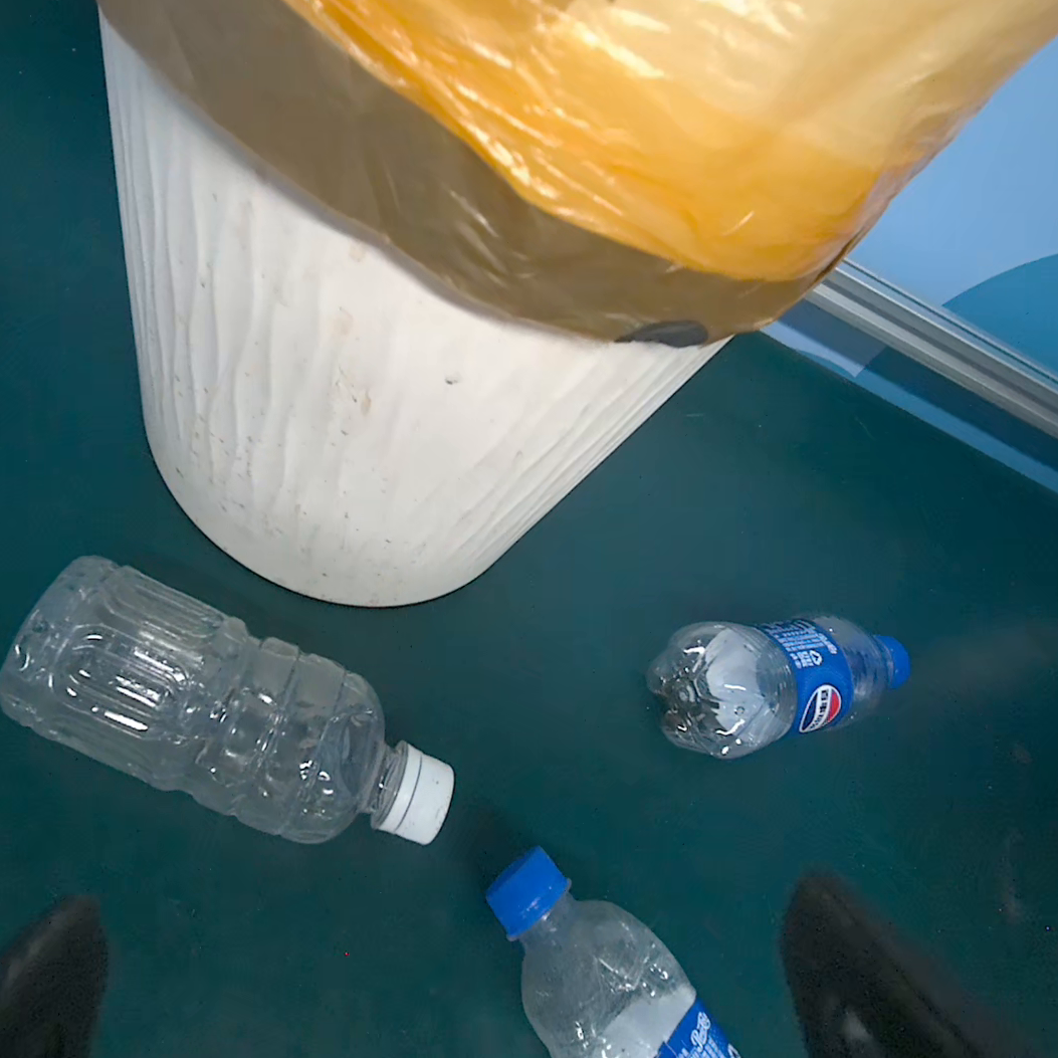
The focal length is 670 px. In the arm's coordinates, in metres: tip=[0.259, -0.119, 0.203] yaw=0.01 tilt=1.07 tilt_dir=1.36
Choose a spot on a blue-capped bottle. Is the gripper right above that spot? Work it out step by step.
Blue-capped bottle: at (604, 981)
Spot straight below the gripper: (236, 937)
Offset right in the picture ≈ 0.123 m
Offset up in the picture ≈ -0.013 m
Picture right, in the arm's axes = (cos(yaw), sin(yaw)) = (cos(0.01), sin(0.01)) = (1.000, 0.010)
Picture up, in the arm's axes = (-sin(yaw), cos(yaw)) = (-0.010, 1.000)
Move = offset right × picture right + offset up × picture up = 0.123 × (1.000, 0.010) + (-0.013) × (-0.010, 1.000) = (0.123, -0.012) m
New position = tip + move = (0.259, -0.119) + (0.123, -0.012) = (0.382, -0.131) m
Length of the move = √(0.123² + (-0.012)²) = 0.124 m
Lined up (within 0.02 m)? 0.124 ≥ 0.02, so no
